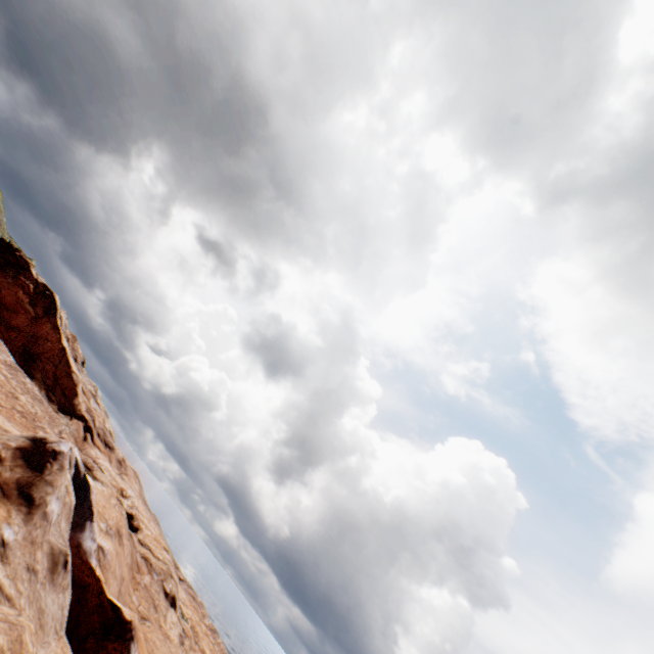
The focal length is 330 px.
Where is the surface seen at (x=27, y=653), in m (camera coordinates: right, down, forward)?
(-10.36, 11.28, 11.30)

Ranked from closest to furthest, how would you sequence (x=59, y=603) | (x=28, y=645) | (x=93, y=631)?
(x=28, y=645), (x=59, y=603), (x=93, y=631)

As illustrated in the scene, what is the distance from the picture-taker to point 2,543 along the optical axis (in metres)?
14.4

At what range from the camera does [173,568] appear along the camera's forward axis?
120 feet

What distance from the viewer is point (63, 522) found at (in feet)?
66.8

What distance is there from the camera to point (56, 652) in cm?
1528

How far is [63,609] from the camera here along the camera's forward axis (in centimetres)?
1752

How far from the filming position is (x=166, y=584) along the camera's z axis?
1296 inches

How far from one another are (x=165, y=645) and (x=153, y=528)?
25396 mm

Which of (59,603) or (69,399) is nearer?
(59,603)

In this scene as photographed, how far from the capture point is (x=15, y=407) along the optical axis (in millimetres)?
24266

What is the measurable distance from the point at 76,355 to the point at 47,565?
5151cm

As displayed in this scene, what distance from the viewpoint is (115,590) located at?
81.4 feet

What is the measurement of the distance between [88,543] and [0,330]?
30497mm

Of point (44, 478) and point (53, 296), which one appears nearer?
point (44, 478)

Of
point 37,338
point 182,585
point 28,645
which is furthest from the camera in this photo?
point 182,585

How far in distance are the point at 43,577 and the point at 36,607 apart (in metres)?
1.29

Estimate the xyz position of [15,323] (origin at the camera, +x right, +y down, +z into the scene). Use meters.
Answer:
(-37.97, -0.44, 39.91)

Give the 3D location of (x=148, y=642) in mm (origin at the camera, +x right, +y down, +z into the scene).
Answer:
(-13522, 23906, 24797)

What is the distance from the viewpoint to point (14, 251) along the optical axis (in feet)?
142

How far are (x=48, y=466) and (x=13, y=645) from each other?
9.83 metres

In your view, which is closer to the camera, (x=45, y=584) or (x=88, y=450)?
(x=45, y=584)

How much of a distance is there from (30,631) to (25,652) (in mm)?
1175
